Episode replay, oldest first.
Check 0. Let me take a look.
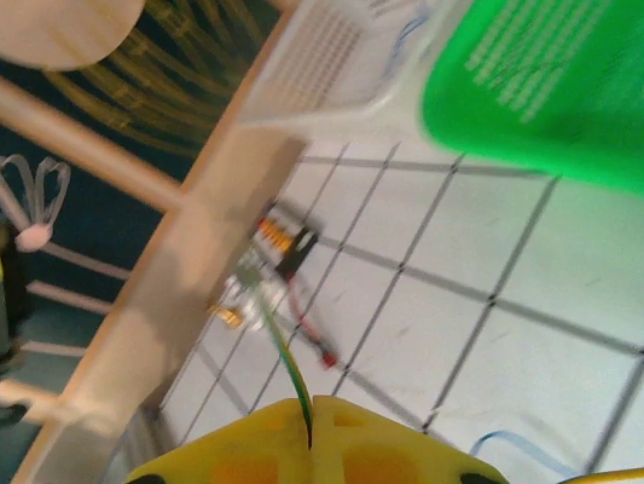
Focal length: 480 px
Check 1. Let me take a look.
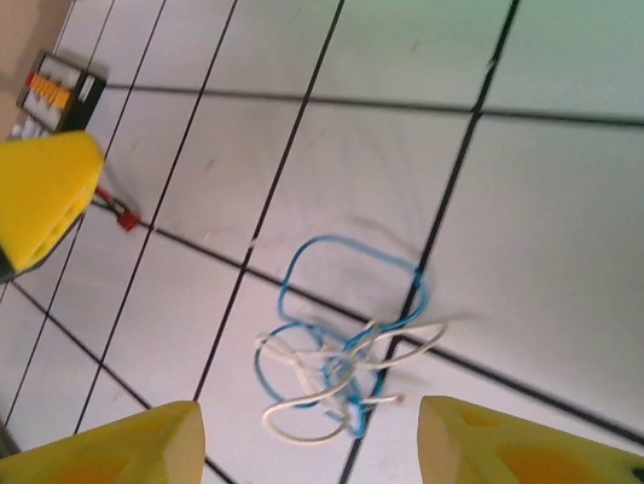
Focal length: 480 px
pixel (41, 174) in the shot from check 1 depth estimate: 19.3 centimeters
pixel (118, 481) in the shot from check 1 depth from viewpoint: 6.1 centimeters
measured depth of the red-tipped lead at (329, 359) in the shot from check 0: 42.6 centimeters
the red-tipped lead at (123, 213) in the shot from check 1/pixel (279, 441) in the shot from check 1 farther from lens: the red-tipped lead at (123, 213) in the shot from check 1
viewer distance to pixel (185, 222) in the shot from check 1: 30.3 centimeters
